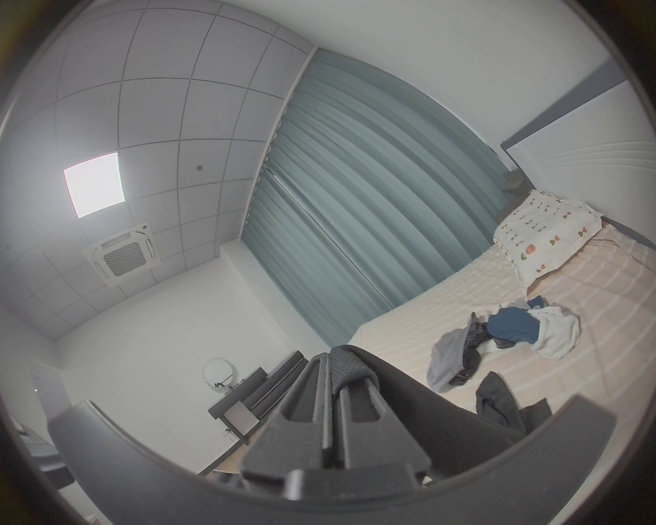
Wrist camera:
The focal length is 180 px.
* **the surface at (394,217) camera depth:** 1.56 m.
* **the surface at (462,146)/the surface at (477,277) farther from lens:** The surface at (462,146).
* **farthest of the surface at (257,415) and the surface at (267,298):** The surface at (267,298).
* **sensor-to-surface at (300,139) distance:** 1.79 m.
